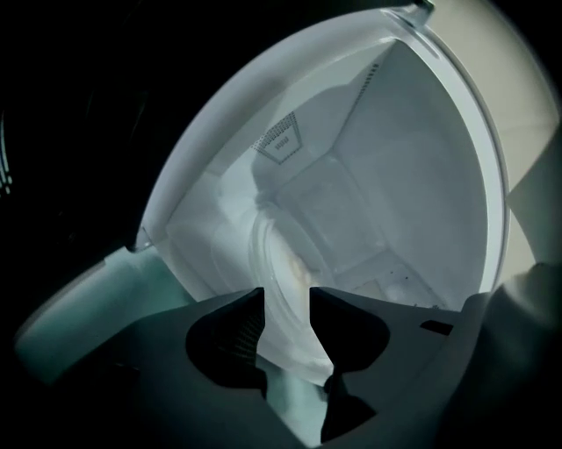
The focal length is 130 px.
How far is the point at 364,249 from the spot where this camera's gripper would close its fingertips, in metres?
0.28

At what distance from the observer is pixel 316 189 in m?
0.30

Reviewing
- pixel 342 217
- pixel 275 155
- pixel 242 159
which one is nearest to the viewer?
pixel 242 159

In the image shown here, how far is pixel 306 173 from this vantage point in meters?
0.29

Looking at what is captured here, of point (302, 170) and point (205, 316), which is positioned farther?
point (302, 170)

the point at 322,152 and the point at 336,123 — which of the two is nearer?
the point at 336,123

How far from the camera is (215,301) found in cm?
6.6

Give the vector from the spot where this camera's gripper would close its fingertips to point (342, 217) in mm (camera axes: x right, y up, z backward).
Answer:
(133, 67, -196)

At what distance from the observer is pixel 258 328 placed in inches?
3.12

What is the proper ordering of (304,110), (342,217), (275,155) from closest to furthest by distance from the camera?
1. (304,110)
2. (275,155)
3. (342,217)

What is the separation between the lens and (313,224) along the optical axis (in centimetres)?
32.7

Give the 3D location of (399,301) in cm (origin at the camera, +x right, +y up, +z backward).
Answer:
(21.6, -14.8, -18.2)

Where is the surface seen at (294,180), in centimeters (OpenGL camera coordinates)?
(2.3, 10.0, -29.6)

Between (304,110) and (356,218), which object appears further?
(356,218)

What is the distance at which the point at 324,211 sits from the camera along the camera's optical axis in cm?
31.1

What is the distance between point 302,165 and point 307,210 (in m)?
0.11

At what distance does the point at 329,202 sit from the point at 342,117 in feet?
0.64

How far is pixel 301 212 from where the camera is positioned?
1.057ft

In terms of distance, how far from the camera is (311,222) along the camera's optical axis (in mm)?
326

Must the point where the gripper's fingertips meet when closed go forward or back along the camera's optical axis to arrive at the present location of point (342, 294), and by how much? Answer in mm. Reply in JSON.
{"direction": "back", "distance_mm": 38}

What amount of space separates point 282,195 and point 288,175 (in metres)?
0.05

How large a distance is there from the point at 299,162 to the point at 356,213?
17.8cm

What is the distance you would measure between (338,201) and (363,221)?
82mm

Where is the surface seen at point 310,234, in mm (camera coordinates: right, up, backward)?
(67, -29, -336)

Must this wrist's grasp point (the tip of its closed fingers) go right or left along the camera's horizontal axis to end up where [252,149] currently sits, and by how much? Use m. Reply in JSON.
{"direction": "left", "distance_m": 0.041}

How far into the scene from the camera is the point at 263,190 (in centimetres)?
22.5

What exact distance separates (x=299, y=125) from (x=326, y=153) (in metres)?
0.14
